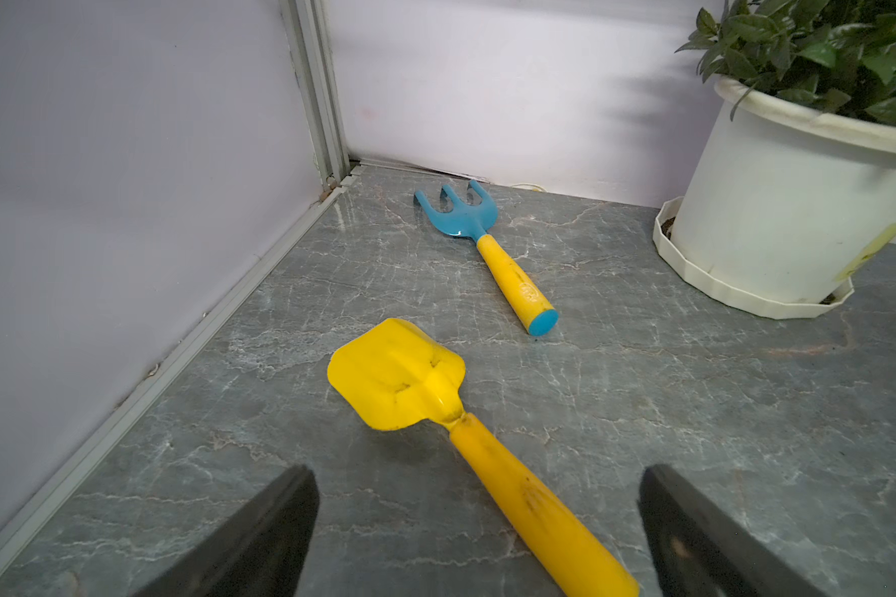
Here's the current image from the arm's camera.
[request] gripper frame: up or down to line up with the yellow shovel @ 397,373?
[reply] It's down.
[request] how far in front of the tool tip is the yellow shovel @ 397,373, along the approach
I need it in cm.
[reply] 9.5 centimetres more.
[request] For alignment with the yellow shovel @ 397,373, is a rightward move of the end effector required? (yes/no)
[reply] No
